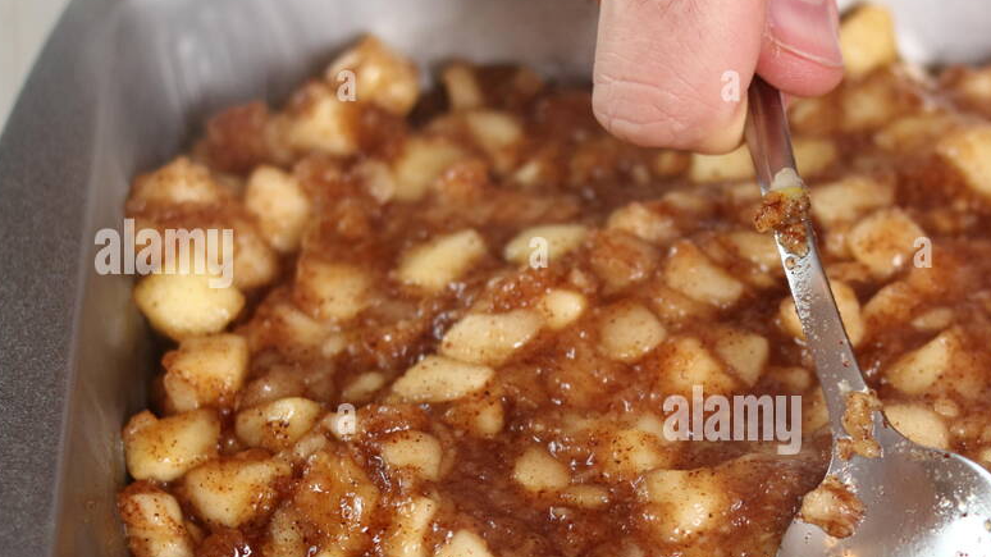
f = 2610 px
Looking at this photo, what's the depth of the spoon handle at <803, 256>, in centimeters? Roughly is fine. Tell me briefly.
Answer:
I'd say 45 cm.
